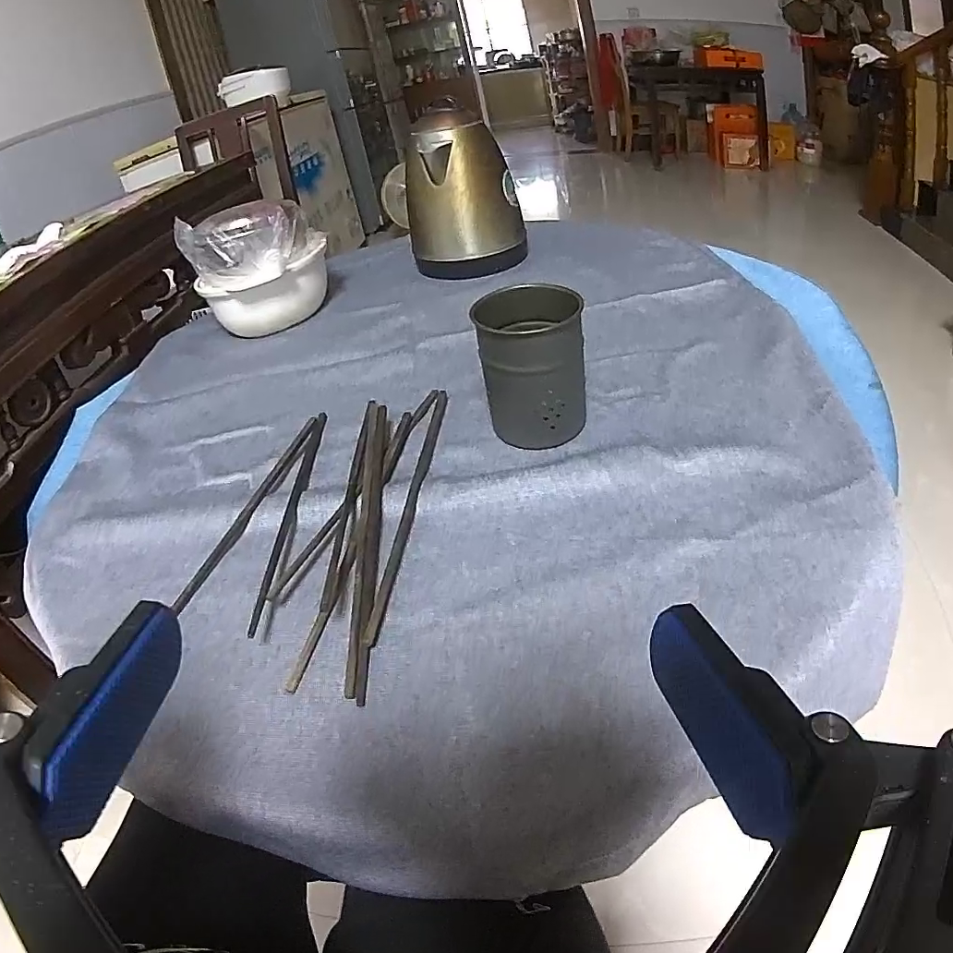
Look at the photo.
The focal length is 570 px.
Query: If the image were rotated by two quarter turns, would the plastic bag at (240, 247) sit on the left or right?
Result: Right.
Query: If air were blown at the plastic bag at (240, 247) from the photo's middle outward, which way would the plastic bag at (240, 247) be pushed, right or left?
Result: Left.
